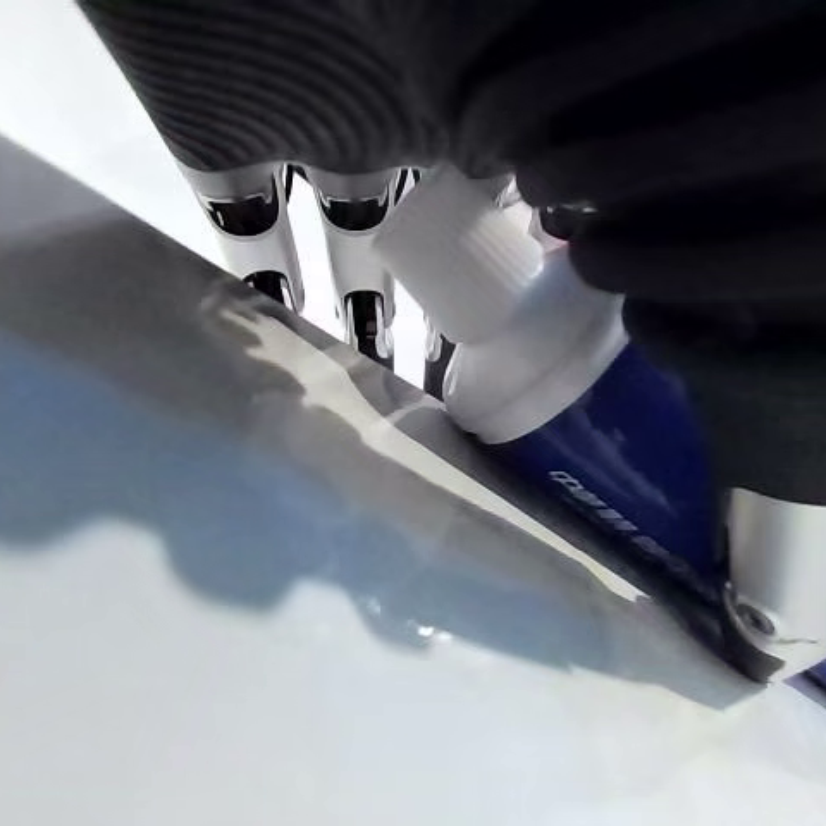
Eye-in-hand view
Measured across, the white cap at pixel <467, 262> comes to 0.023 m.
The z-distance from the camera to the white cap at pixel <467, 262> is 0.105 m.
